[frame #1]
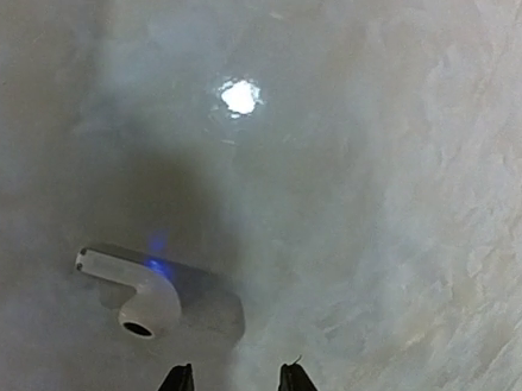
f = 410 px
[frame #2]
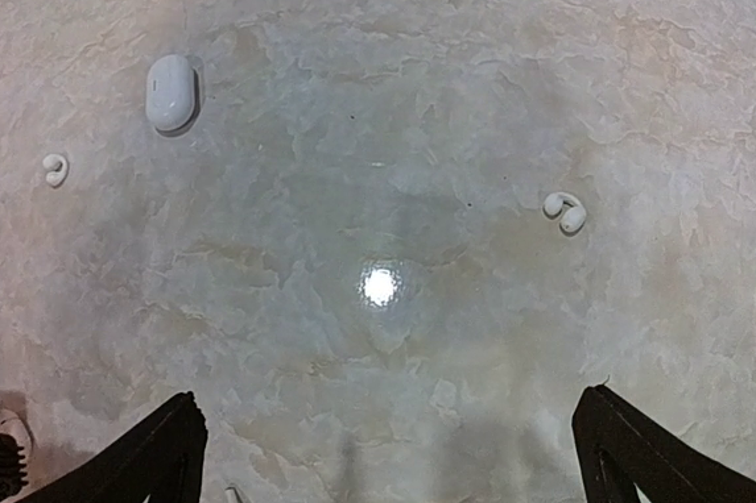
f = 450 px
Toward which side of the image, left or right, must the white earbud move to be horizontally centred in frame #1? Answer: right
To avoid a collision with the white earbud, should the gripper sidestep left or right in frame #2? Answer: left
